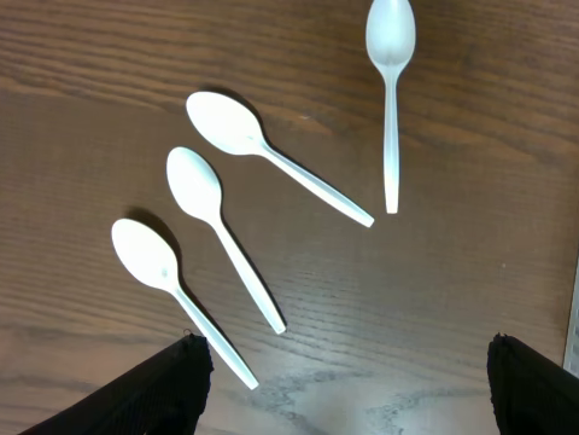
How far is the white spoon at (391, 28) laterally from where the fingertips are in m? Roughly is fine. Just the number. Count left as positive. -0.04
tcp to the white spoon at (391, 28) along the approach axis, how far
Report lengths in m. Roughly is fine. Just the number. 0.25
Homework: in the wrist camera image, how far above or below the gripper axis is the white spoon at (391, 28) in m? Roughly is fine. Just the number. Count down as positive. -0.07
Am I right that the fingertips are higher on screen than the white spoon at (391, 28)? no
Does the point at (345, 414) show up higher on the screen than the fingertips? no
